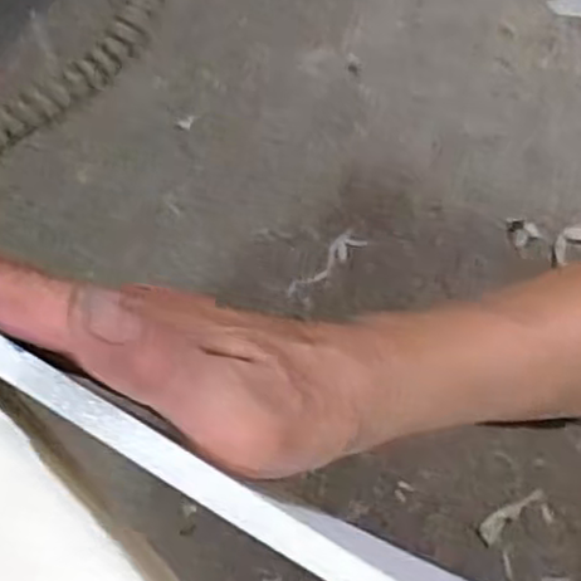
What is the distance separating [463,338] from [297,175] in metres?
0.83

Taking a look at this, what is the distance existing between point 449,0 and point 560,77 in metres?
0.17

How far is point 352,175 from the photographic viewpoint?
3.667ft

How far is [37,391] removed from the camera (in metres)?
0.24

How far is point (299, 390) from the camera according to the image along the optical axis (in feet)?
0.86

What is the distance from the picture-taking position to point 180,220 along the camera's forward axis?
1099 millimetres

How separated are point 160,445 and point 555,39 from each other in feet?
3.49

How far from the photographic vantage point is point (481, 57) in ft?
3.86

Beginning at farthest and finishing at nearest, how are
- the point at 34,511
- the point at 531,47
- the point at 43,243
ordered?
the point at 531,47 > the point at 43,243 > the point at 34,511

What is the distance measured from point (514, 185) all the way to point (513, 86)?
0.13 metres

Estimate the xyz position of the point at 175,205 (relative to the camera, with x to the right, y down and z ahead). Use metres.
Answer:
(-0.140, -0.102, 1.105)

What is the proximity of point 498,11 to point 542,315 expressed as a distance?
97.5 centimetres

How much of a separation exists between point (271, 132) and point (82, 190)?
9.48 inches

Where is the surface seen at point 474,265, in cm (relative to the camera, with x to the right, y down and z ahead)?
(21.8, -2.8, 109.5)

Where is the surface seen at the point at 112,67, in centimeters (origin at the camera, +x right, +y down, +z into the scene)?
(-22.2, -27.6, 114.8)

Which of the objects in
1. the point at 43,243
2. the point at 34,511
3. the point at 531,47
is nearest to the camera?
the point at 34,511

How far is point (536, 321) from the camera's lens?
0.976 ft

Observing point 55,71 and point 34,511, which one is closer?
point 34,511

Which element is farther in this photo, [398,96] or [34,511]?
[398,96]

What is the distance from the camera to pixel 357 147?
1128mm

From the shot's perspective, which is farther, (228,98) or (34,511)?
(228,98)

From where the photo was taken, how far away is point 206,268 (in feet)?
3.55

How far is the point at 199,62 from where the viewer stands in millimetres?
1164
